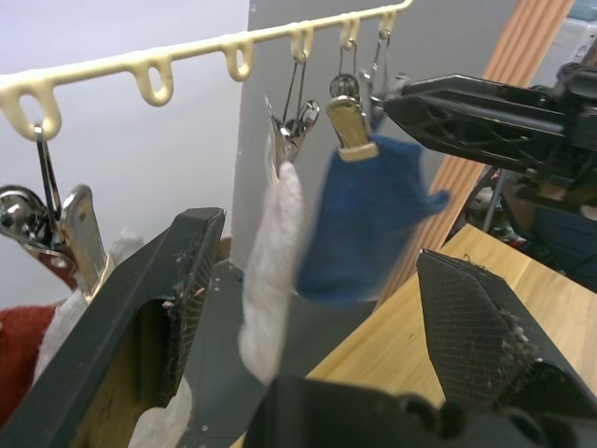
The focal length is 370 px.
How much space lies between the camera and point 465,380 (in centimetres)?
7.6

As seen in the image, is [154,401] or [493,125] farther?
[493,125]

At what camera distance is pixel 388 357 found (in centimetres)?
39.4

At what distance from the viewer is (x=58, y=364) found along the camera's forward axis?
0.056m

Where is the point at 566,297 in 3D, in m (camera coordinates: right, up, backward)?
(0.355, -0.099, -0.477)

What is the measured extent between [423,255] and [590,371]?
43.2 cm

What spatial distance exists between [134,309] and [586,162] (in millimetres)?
165

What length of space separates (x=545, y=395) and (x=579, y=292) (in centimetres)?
54.0

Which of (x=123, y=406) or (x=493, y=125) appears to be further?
(x=493, y=125)

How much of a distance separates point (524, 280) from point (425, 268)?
1.611ft

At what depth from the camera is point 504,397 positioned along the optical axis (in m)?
0.066

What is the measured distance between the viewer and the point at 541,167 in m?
0.148

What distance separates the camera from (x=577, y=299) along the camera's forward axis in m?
0.474

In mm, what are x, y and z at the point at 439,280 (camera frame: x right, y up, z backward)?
(36, -15, -93)

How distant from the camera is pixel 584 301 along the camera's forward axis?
46.9 cm

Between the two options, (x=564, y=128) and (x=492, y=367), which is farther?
(x=564, y=128)

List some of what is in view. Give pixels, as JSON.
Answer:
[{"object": "blue sock", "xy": [364, 225]}, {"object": "rust red sock", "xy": [19, 355]}]

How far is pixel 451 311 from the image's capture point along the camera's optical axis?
86 millimetres
